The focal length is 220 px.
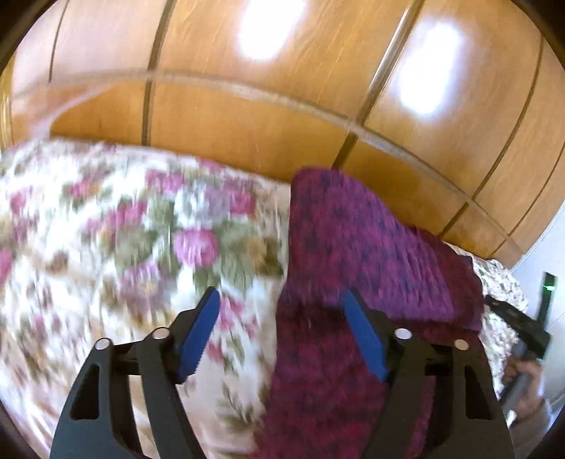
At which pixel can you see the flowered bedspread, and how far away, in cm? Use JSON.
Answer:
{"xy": [123, 247], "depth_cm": 18.8}

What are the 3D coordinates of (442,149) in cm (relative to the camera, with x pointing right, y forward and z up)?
(34.3, 34.2, 18.5)

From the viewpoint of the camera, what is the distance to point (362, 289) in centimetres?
18.6

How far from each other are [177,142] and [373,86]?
376 mm

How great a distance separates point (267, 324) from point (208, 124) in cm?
34.4

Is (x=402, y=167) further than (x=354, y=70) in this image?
Yes

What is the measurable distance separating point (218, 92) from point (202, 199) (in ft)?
0.66

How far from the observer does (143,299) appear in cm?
16.6

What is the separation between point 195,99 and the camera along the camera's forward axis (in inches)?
12.00

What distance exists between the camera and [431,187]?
411 millimetres

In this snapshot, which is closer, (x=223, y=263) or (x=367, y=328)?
(x=367, y=328)

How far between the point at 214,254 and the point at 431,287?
0.26 metres

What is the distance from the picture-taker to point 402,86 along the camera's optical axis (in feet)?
0.89

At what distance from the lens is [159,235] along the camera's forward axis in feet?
0.70

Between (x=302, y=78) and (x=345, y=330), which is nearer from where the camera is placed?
(x=345, y=330)

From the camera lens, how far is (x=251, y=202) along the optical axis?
0.962ft

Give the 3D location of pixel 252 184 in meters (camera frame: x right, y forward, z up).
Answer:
(-0.047, 0.336, 0.081)

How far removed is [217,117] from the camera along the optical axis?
333 millimetres
